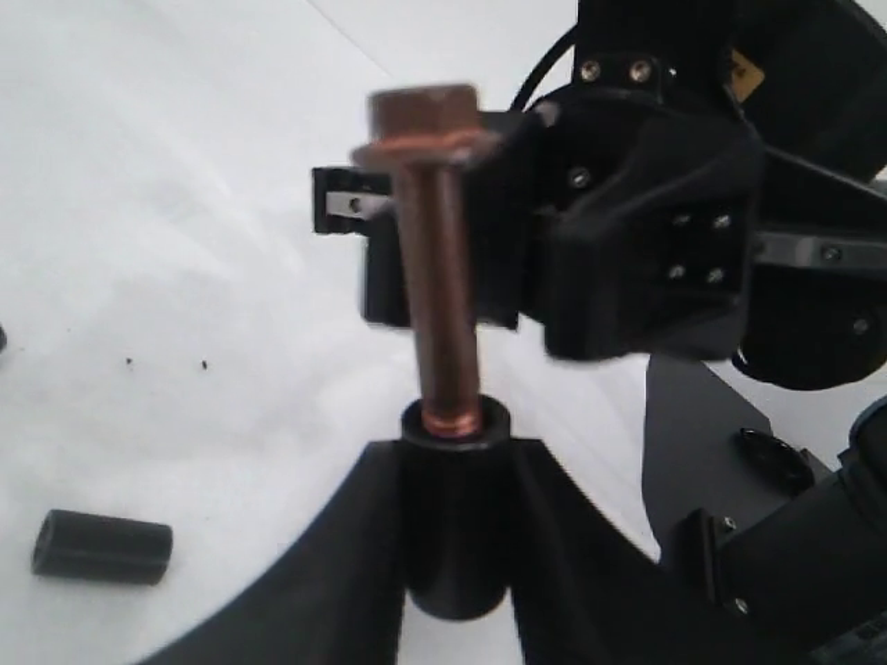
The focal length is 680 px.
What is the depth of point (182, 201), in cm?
35.0
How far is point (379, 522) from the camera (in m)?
0.09
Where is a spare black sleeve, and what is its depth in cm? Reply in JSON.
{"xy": [101, 546], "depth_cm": 19.0}
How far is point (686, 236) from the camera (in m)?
0.14
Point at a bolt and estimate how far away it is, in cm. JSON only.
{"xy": [437, 265], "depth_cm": 9.1}
